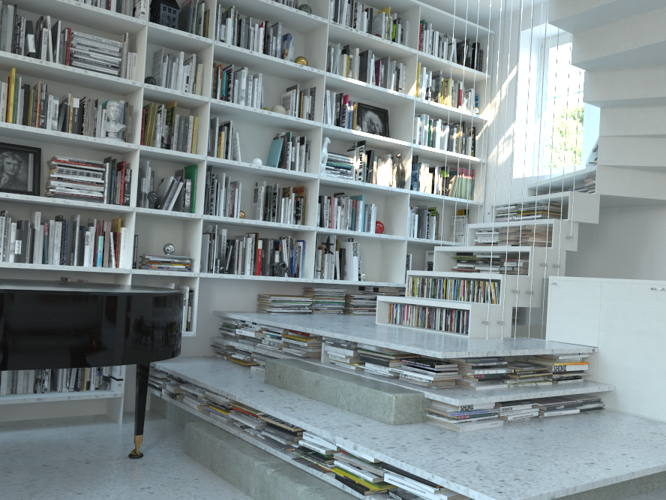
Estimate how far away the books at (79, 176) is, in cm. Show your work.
Edge pixels: (50, 175), (102, 175)
Real size ≈ 30.6 cm
Size in pixels = 102 − 50 = 52 px
Focal length ≈ 670 px
Distance from the camera = focal length × real size / size in pixels = 670 × 30.6 / 52 = 394.3 cm
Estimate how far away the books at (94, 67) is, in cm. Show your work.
Edge pixels: (69, 63), (119, 71)
Real size ≈ 29.8 cm
Size in pixels = √((119 − 69)² + (71 − 63)²) = 51 px
Distance from the camera = focal length × real size / size in pixels = 670 × 29.8 / 51 = 391.5 cm
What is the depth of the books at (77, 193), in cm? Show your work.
Edge pixels: (46, 192), (102, 193)
Real size ≈ 33.3 cm
Size in pixels = √((102 − 46)² + (193 − 192)²) = 56 px
Distance from the camera = focal length × real size / size in pixels = 670 × 33.3 / 56 = 398.4 cm
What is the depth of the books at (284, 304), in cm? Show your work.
Edge pixels: (258, 304), (310, 304)
Real size ≈ 37.8 cm
Size in pixels = 310 − 258 = 52 px
Distance from the camera = focal length × real size / size in pixels = 670 × 37.8 / 52 = 487.0 cm
